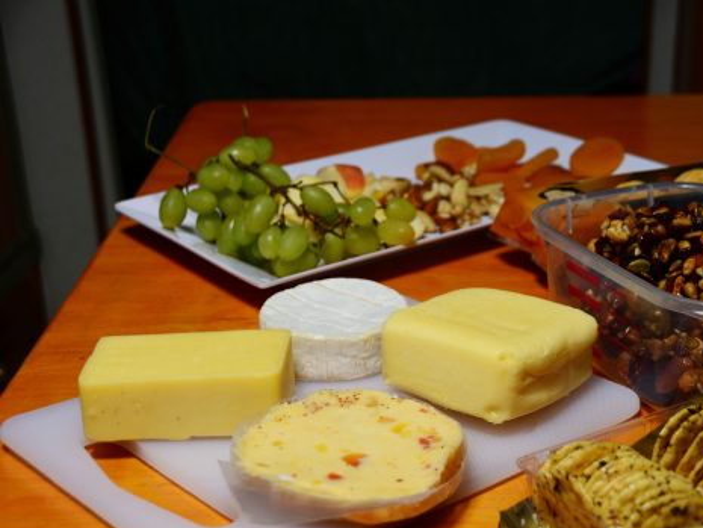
Give me the depth of the round cheese with chili flakes located at (353, 454). Answer in cm. Return JSON.
Answer:
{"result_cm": 66}
Guess the length of the block of yellow cheddar cheese located at (489, 351). Answer in cm. Return JSON.
Answer:
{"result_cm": 9}
Measure the round cheese with chili flakes located at (353, 454) for me, longest side. Answer in cm. Return JSON.
Answer:
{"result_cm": 10}
What would a ruler say the white rectangular platter located at (375, 165) is, lengthwise? Answer in cm. Return JSON.
Answer:
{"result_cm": 38}
Give the depth of the white rectangular platter located at (375, 165) relative to the camera. Answer in cm. Return JSON.
Answer:
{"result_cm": 110}
Measure the straight-line distance from the block of yellow cheddar cheese located at (489, 351) to the clear plastic container located at (702, 326). Answer in cm. Return JSON.
Answer:
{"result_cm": 10}
